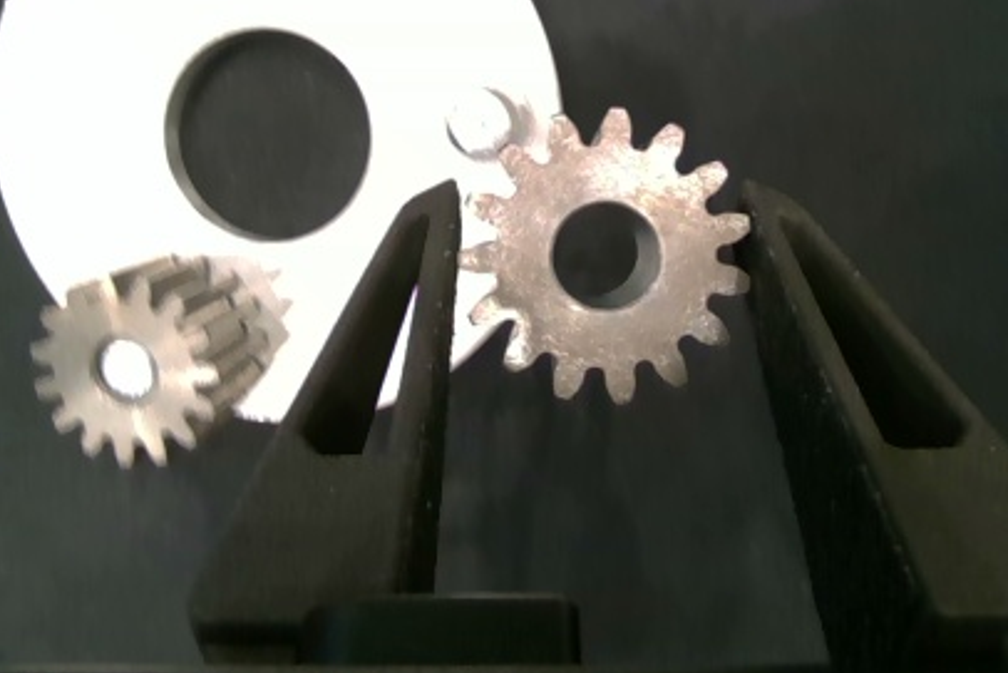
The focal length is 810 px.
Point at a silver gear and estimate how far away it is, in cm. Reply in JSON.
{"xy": [629, 334], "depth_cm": 11.1}
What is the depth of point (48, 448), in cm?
21.4
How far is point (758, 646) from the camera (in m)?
0.208
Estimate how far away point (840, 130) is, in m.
0.185
